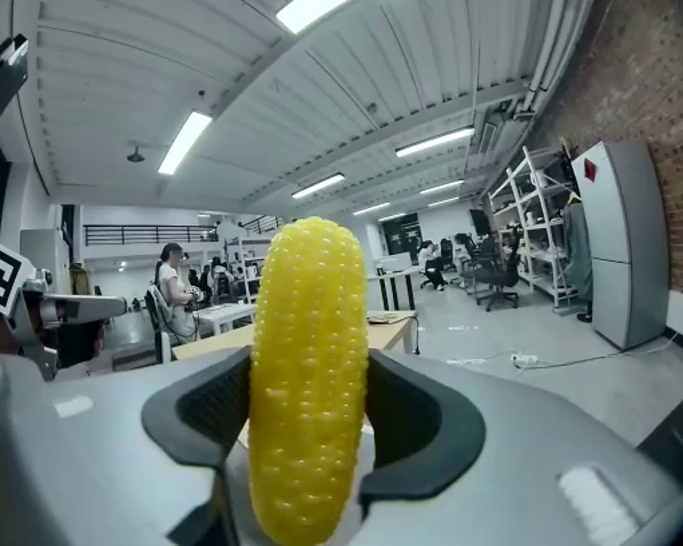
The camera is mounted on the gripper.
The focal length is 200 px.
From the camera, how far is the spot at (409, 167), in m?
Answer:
3.990 m
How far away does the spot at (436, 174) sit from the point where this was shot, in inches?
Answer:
173.4 in
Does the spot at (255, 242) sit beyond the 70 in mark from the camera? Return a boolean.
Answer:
true
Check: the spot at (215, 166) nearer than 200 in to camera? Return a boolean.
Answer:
true
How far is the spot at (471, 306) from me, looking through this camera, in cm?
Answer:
291.8 cm
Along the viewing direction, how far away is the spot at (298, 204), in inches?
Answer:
180.7 in
